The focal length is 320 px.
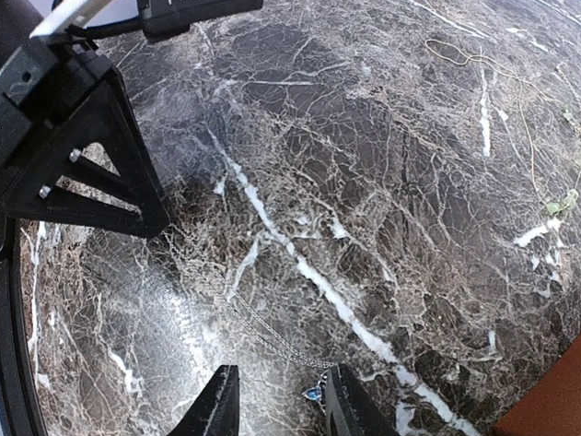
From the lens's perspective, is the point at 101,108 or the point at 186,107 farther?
the point at 186,107

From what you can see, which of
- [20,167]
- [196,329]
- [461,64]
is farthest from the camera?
[461,64]

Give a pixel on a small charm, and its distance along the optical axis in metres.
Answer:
[313,393], 0.126 metres

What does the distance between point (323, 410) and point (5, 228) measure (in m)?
0.265

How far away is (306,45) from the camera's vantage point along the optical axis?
0.220 m

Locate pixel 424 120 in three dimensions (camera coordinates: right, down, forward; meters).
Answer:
(0.083, -0.060, 0.176)

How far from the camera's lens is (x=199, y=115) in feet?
0.667

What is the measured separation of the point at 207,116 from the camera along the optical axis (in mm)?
202

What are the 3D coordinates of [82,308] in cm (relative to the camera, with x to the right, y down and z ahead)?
(-12.6, 5.5, 15.8)

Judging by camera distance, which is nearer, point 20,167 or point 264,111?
point 20,167

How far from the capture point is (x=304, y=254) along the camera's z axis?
15.3cm

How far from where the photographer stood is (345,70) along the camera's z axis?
0.202 m

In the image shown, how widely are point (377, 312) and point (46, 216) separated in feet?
0.507

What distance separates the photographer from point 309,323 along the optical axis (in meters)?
0.139

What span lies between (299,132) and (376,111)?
0.049m

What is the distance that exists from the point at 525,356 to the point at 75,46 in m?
0.240

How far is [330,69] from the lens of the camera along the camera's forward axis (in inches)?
8.03

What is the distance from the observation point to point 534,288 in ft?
0.414
